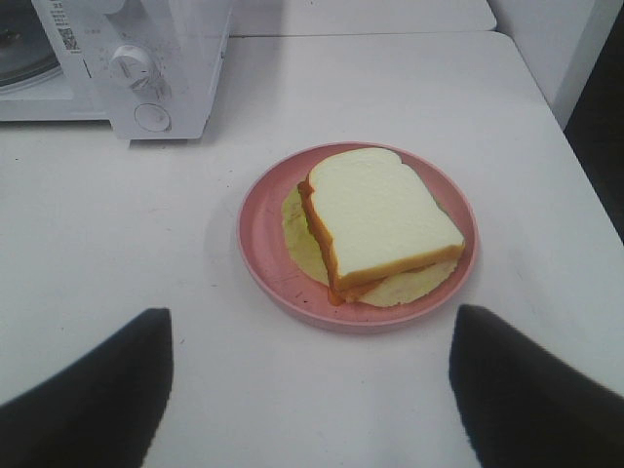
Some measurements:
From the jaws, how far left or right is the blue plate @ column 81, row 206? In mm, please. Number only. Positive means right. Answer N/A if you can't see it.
N/A
Camera distance of the plate @ column 258, row 235? In mm, please. Number only. Answer N/A if you can't see it.
451
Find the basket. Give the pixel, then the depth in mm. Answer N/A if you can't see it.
N/A
